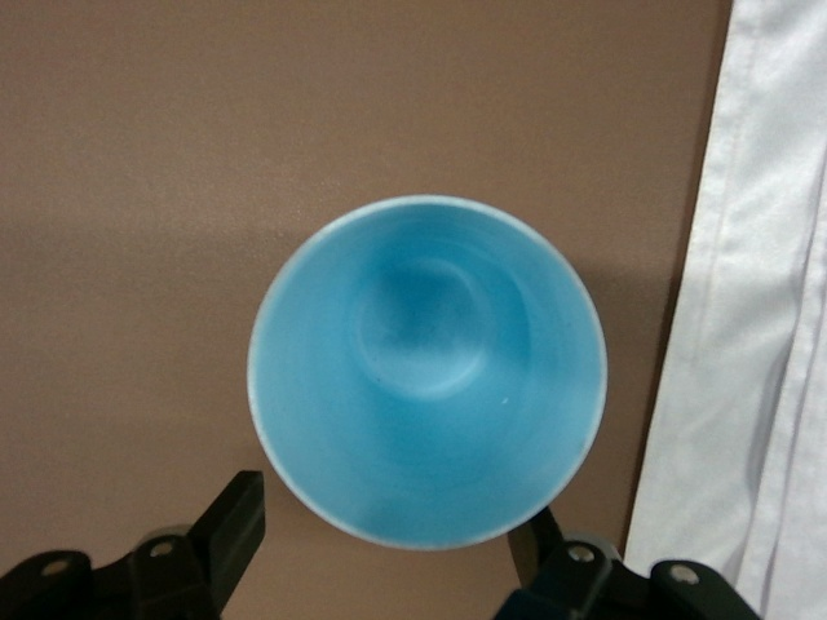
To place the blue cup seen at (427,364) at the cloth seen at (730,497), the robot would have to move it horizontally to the right in the image.
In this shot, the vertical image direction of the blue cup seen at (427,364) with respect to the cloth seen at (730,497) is up.
